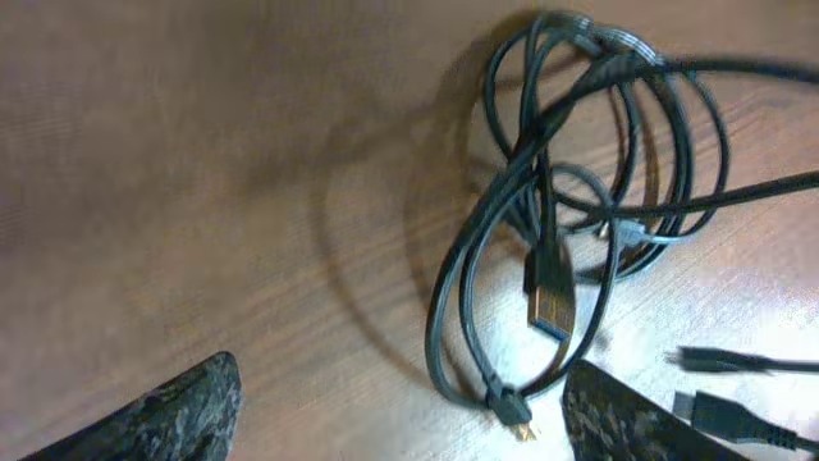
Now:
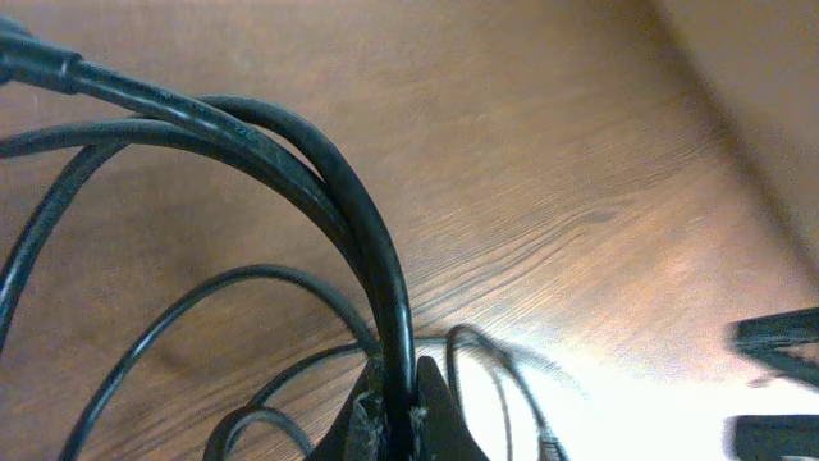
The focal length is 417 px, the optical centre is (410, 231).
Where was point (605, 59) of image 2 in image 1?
out of view
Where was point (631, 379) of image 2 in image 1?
[777, 272]
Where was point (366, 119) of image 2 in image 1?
out of view
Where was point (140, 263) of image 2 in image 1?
[398, 58]
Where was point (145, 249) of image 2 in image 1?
[402, 43]
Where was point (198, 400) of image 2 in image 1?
[451, 213]
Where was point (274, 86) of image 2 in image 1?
out of view
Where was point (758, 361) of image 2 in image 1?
out of view
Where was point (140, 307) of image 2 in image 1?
[400, 107]
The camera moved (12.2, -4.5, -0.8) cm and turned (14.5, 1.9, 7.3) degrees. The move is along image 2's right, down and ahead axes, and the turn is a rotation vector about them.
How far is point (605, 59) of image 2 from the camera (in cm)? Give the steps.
Match in image 1: out of view, so can't triangulate
Estimated depth ≈ 53.3 cm
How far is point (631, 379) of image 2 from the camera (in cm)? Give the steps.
Match in image 1: (777, 272)
Lens distortion: small
Without the rotation = (777, 272) rotated by (-14.5, -1.9, -7.3) degrees = (777, 332)
Shift in x = 777 - 631 = 146 px
Pixels from centre = 777 - 410 = 367 px
Depth = (focal length * move right - pixels from centre * move ahead) / shift = (417 * 12.2 - 367 * (-0.8)) / 146 = (5087.4 - (-293.6)) / 146 = 5381 / 146 = 36.9 cm
